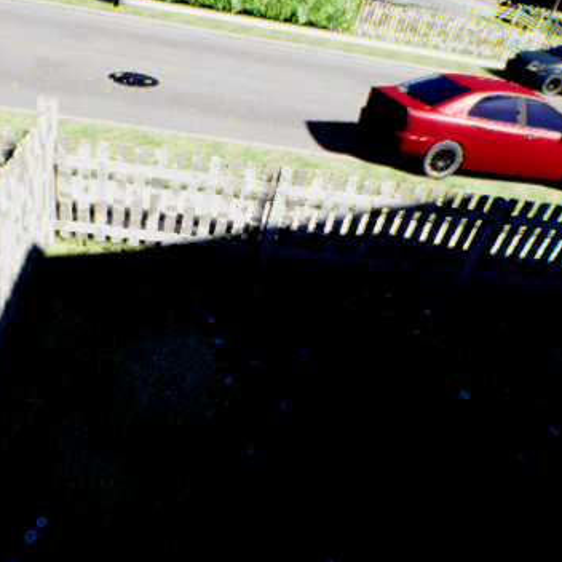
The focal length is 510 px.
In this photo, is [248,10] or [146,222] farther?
[248,10]

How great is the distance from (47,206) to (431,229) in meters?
4.35

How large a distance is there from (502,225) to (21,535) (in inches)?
227

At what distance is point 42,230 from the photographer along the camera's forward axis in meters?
4.99

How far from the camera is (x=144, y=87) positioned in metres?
10.4

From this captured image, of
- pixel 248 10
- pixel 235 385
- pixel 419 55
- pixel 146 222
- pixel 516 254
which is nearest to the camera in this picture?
pixel 235 385

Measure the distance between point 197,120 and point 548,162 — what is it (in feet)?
21.1

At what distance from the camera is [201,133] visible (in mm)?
9094

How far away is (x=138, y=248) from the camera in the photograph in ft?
19.1

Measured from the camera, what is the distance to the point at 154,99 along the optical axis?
32.5 feet

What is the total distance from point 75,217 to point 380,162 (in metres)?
5.81

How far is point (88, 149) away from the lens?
4.98 m

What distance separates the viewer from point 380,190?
5.82 metres

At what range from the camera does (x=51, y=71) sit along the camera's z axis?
9957 mm

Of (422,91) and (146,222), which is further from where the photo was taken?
(422,91)

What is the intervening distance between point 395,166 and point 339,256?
13.0 feet

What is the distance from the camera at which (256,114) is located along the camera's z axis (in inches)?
414

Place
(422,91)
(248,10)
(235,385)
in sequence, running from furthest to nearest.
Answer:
1. (248,10)
2. (422,91)
3. (235,385)

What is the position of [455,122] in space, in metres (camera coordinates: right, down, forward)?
(2.88, -2.72, 8.89)

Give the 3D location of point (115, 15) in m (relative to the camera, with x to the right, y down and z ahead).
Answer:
(-5.17, -8.32, 14.84)

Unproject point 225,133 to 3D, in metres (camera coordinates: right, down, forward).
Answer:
(-1.07, -2.79, 9.34)

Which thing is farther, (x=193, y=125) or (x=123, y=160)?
(x=193, y=125)

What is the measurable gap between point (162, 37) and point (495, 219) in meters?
11.8
